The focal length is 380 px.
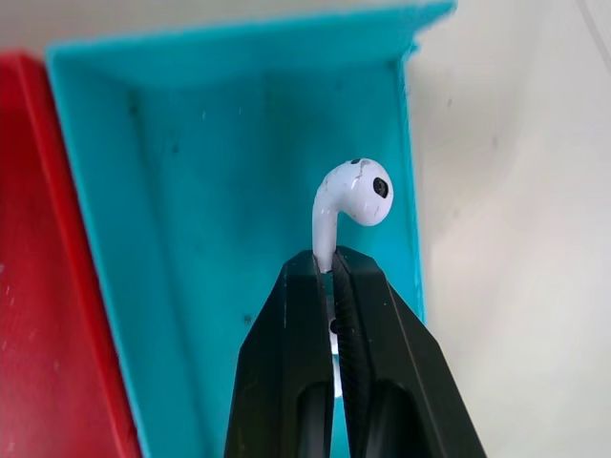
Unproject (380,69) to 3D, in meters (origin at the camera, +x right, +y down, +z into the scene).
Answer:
(0.026, -0.051, 0.120)

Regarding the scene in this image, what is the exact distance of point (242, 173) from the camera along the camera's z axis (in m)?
0.124

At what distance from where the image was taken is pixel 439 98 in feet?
0.417

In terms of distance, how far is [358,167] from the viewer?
3.32 inches

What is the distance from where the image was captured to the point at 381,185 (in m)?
0.082

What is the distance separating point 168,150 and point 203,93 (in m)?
0.022

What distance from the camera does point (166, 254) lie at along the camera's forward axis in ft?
0.417

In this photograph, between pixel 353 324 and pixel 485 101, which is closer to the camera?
pixel 353 324

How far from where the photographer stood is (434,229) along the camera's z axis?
0.137m

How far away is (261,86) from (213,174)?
32mm

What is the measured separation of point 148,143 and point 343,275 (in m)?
0.079

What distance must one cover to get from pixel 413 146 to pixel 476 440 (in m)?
0.095

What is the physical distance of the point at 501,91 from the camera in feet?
0.434

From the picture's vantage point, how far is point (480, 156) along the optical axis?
135 mm

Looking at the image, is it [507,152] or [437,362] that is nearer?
[437,362]

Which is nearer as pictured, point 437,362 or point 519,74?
point 437,362

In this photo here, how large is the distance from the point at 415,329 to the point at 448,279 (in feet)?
0.271

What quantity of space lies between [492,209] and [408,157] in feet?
0.136

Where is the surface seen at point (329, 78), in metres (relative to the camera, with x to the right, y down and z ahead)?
(0.010, -0.048, 0.119)

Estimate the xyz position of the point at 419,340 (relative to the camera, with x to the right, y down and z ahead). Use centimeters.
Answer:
(2.1, 1.9, 6.6)

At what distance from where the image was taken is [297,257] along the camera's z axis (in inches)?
3.61
